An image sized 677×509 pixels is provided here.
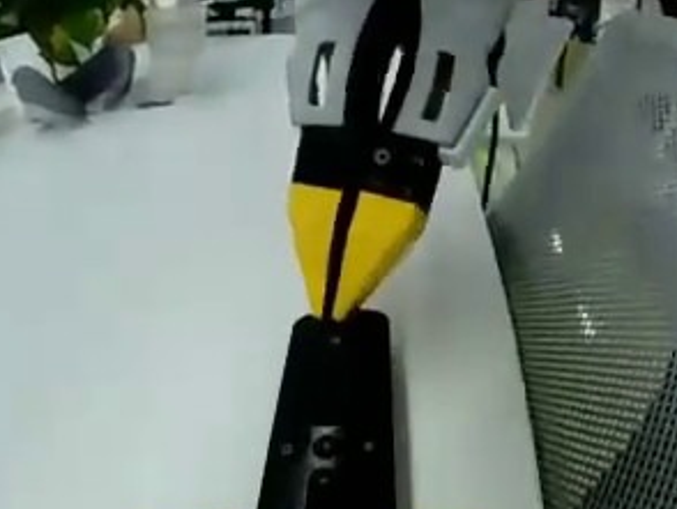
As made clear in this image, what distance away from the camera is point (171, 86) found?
0.583m

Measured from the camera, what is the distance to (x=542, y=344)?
0.192m

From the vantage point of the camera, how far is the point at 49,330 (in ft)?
0.644

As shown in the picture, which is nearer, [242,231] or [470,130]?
[470,130]

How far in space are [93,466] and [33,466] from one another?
0.024 meters

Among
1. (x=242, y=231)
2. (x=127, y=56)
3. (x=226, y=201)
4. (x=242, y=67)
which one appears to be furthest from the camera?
(x=242, y=67)

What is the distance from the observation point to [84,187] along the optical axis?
1.125 feet

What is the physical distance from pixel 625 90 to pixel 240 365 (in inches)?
8.67

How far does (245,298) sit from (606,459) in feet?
0.543

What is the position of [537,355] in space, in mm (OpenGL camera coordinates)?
(84, -42, -191)

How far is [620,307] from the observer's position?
15.7 cm

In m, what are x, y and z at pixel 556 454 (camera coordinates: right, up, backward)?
(0.077, -0.070, -0.149)

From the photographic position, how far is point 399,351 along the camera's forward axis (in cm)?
19.2

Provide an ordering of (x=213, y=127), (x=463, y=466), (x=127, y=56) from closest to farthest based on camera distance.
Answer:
(x=463, y=466) → (x=213, y=127) → (x=127, y=56)

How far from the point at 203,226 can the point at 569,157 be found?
0.690 ft

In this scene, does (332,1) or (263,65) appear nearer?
(332,1)

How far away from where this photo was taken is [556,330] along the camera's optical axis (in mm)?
187

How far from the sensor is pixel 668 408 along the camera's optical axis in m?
0.117

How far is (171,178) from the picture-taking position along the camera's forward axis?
13.89 inches

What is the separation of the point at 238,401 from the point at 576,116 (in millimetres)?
227

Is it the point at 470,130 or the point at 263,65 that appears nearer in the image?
the point at 470,130

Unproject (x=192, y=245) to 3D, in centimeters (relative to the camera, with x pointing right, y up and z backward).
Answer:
(-8.1, 0.6, -26.4)
